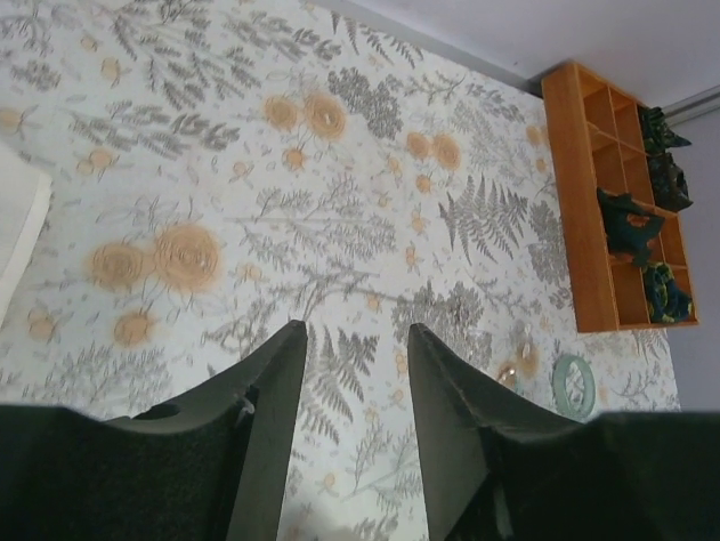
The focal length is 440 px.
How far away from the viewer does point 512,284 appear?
19.16 inches

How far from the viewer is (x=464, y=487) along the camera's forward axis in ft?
0.236

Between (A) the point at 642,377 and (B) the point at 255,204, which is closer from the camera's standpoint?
(B) the point at 255,204

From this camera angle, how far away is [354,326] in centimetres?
35.7

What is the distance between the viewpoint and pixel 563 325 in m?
0.529

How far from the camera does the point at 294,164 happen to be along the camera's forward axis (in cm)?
35.2

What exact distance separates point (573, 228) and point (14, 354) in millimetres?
563

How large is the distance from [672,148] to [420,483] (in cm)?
73.3

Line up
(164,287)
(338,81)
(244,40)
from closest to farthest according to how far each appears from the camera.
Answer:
1. (164,287)
2. (244,40)
3. (338,81)

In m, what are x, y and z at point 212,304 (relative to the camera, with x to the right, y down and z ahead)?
(-0.098, 0.022, 0.296)

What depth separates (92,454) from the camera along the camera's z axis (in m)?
0.040

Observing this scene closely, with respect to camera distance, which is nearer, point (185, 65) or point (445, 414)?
point (445, 414)

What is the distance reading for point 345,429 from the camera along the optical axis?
13.20 inches

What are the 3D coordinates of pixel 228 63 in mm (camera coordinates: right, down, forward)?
(-99, -156, 335)

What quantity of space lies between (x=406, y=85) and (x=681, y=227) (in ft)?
1.935

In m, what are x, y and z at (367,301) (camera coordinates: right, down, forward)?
(0.007, 0.026, 0.369)

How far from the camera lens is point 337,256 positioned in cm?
36.0

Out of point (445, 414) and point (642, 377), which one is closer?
point (445, 414)

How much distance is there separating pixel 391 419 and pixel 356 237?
0.500ft

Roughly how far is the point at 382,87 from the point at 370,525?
381mm

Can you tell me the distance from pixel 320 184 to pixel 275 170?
3.9 centimetres

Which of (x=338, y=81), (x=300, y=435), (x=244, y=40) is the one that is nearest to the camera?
(x=300, y=435)

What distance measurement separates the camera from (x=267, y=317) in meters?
0.316
